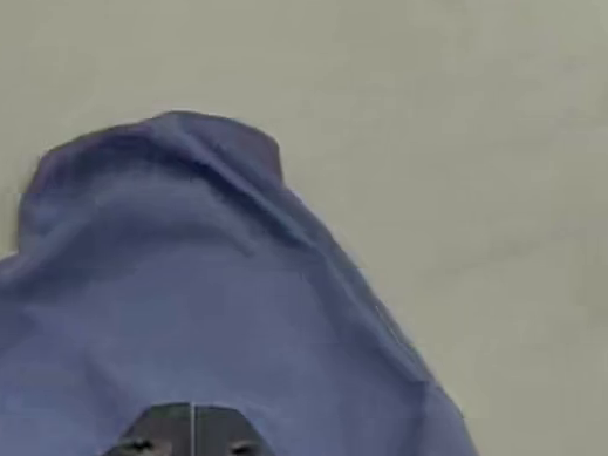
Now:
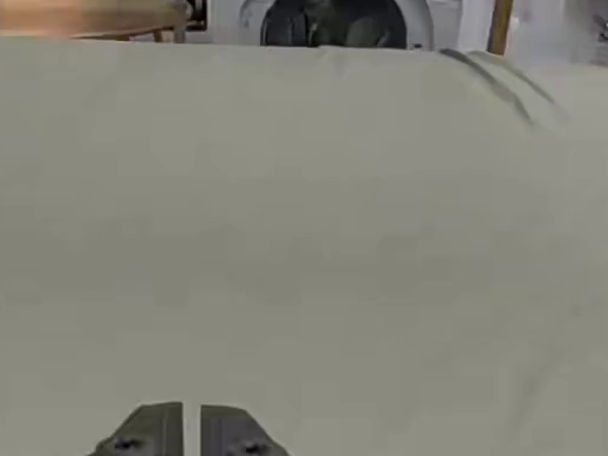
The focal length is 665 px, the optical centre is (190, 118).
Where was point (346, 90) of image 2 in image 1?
out of view
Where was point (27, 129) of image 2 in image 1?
out of view
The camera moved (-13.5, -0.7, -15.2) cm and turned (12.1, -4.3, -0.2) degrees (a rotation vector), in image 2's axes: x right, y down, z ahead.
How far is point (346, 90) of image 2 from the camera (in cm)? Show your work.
Same point in image 1: out of view, so can't triangulate
Depth ≈ 88.4 cm
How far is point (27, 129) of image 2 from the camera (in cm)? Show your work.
Same point in image 1: out of view, so can't triangulate
Depth ≈ 74.0 cm
